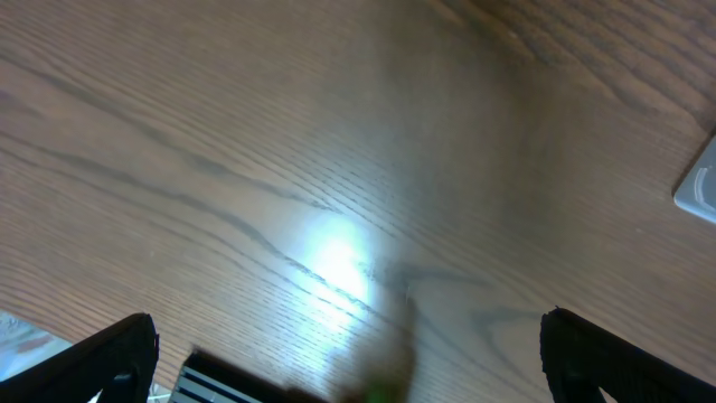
How much distance separates the camera from the container @ [698, 184]?
roughly 28.9 centimeters
depth check: the point at [546, 150] beyond the point at [50, 259]? True or false?
false
distance camera the point at [676, 17]
roughly 26.7 centimeters
I want to know how far the point at [152, 237] is from the camera.
roughly 35.0 centimeters
Distance, the container @ [698, 184] to the point at [152, 237]?
roughly 48.0 centimeters
